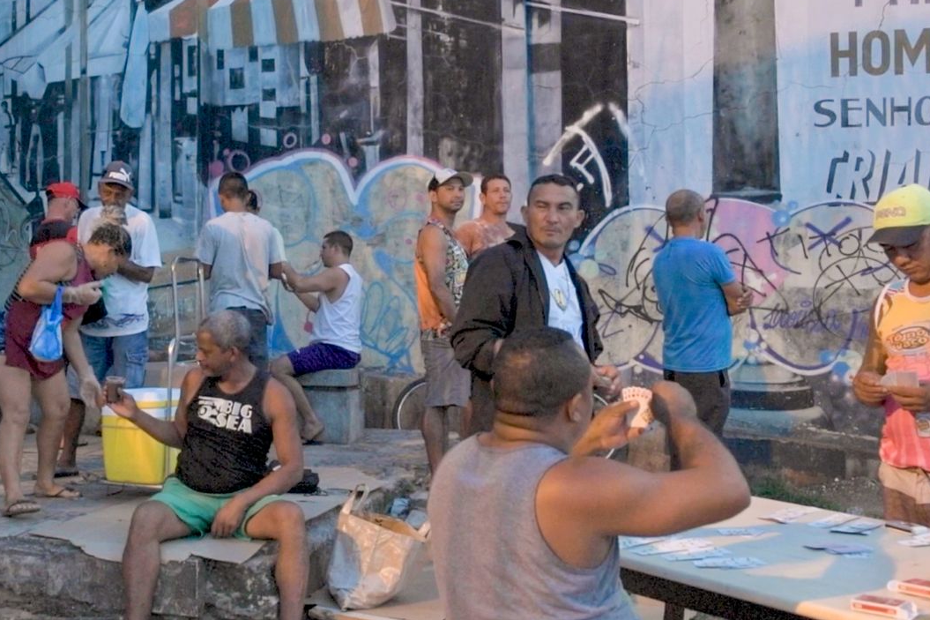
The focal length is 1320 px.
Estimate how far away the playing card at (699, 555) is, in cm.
365.0
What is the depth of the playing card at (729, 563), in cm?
356.2
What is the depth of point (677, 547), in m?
3.750
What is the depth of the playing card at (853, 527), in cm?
400.0
